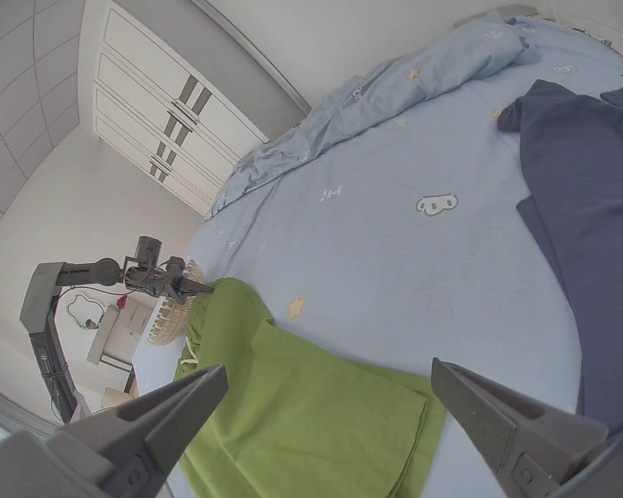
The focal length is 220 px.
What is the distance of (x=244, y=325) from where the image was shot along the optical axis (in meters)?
0.32

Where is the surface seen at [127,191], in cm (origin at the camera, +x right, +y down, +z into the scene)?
(-206.7, -65.8, 203.8)

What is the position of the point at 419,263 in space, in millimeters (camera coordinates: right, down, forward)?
(116, 15, 222)

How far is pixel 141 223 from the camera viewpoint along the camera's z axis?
2.21m

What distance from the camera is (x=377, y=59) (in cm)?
110.6

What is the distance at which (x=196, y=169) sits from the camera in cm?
177.8

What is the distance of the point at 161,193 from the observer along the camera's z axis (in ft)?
7.40

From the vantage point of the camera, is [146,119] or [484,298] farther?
[146,119]

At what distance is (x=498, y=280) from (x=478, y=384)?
145 millimetres

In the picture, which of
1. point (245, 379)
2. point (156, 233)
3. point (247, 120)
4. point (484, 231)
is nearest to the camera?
point (484, 231)

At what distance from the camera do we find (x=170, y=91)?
1139 mm

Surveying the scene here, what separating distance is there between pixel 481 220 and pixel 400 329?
14.4 cm

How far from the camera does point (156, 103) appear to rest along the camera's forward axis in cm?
124.1

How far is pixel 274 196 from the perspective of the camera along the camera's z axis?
2.172 ft

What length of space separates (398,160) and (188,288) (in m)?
0.46

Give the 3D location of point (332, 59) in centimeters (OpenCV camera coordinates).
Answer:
(12.3, -124.6, 119.5)

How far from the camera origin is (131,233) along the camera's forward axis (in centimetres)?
218.6

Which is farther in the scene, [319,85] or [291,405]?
[319,85]

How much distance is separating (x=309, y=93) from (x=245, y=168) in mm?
959

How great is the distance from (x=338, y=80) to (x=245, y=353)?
167.9cm

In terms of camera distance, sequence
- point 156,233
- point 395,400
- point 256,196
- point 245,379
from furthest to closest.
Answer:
point 156,233
point 256,196
point 245,379
point 395,400

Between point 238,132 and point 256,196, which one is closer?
point 256,196

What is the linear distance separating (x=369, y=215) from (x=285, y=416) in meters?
0.28
